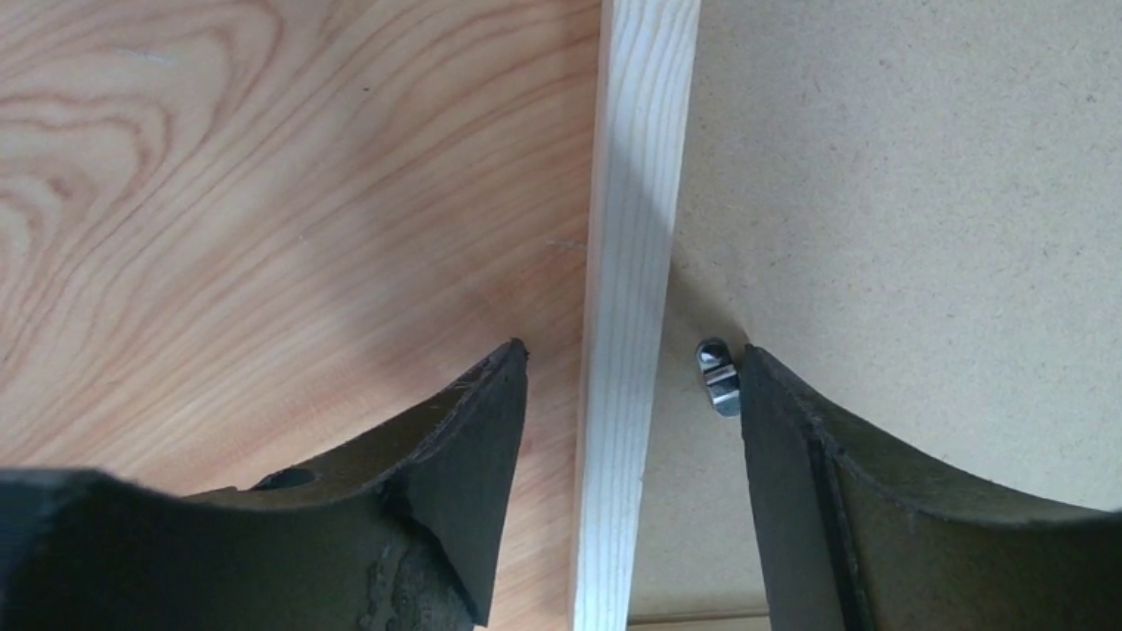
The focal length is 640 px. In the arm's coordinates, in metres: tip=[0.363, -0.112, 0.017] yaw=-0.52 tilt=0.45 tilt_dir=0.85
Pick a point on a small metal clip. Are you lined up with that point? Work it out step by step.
Small metal clip: at (714, 357)
Where the gripper would land: (630, 357)
Error right in the picture ≈ 0.022 m
Error up in the picture ≈ -0.004 m
Picture right, in the arm's axes = (cos(yaw), sin(yaw)) = (cos(-0.52), sin(-0.52)) = (0.868, -0.497)
Picture up, in the arm's axes = (-sin(yaw), cos(yaw)) = (0.497, 0.868)
Move = error right × picture right + error up × picture up = 0.022 × (0.868, -0.497) + (-0.004) × (0.497, 0.868) = (0.017, -0.014) m
Target = tip + move = (0.363, -0.112) + (0.017, -0.014) = (0.380, -0.126) m
Distance to move = √(0.017² + (-0.014)²) = 0.022 m
Lined up (within 0.02 m)? 0.022 ≥ 0.02, so no
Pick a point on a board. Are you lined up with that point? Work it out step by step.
Board: at (297, 93)
Where the gripper would land: (630, 357)
Error right in the picture ≈ -0.064 m
Error up in the picture ≈ 0.060 m
Picture right, in the arm's axes = (cos(yaw), sin(yaw)) = (cos(-0.52), sin(-0.52)) = (0.868, -0.497)
Picture up, in the arm's axes = (-sin(yaw), cos(yaw)) = (0.497, 0.868)
Move = error right × picture right + error up × picture up = -0.064 × (0.868, -0.497) + 0.060 × (0.497, 0.868) = (-0.026, 0.084) m
Target = tip + move = (0.363, -0.112) + (-0.026, 0.084) = (0.337, -0.028) m
Distance to move = √((-0.026)² + 0.084²) = 0.088 m
Lined up (within 0.02 m)? 0.088 ≥ 0.02, so no
